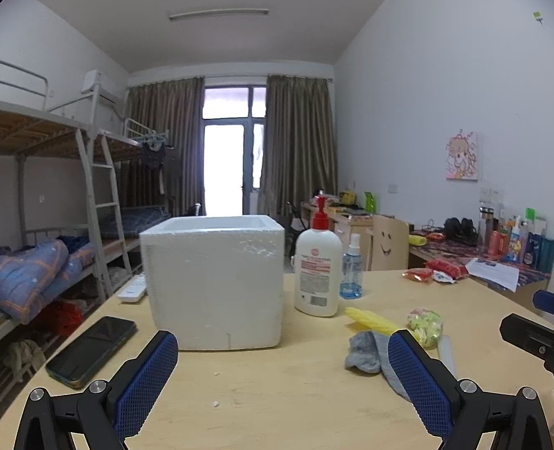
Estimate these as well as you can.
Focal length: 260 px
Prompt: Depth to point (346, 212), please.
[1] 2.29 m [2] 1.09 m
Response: [1] 2.29 m

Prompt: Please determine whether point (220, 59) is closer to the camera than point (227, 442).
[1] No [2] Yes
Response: [1] No

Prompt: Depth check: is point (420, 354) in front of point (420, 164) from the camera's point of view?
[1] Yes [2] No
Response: [1] Yes

